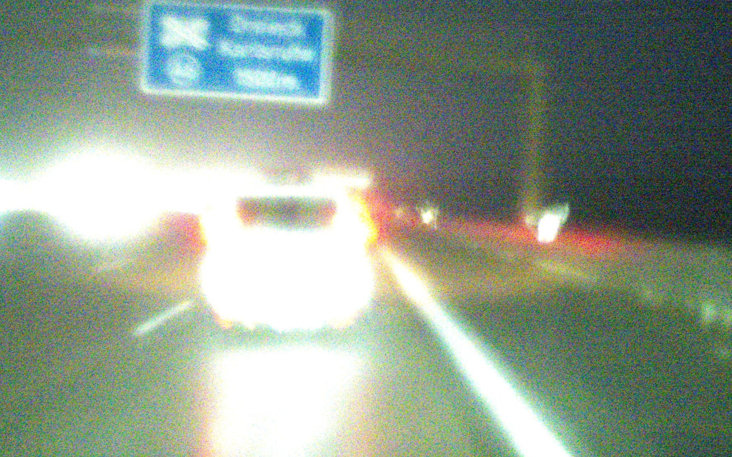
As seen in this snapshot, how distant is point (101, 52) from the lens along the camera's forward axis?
45457 mm

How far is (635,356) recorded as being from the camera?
604 inches

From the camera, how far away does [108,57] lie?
4579cm

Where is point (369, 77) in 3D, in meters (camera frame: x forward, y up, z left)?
(45.94, 4.85, -0.11)

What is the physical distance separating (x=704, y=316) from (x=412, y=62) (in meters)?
27.7

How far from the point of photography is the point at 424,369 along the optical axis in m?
13.5

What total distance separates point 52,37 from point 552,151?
16.7 m

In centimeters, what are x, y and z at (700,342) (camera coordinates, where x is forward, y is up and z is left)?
(1704, -136, -401)

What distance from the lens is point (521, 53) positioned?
46.0 metres

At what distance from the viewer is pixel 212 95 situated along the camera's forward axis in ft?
151

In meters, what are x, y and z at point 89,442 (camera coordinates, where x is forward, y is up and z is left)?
(9.20, -1.38, 1.79)

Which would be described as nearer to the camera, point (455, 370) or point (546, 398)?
point (546, 398)

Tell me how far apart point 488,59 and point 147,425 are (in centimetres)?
3739

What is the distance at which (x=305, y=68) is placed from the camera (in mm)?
45909

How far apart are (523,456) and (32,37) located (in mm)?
39731

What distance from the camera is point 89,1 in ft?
150

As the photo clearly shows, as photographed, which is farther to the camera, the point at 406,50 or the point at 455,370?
the point at 406,50

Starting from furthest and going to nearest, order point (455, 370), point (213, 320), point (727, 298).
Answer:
1. point (727, 298)
2. point (213, 320)
3. point (455, 370)

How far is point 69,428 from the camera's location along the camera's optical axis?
9676 millimetres

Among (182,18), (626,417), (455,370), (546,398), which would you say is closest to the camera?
(626,417)

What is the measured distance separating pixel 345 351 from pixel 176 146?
3188 cm

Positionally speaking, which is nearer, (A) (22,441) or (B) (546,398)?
(A) (22,441)

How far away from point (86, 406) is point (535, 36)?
36992 millimetres
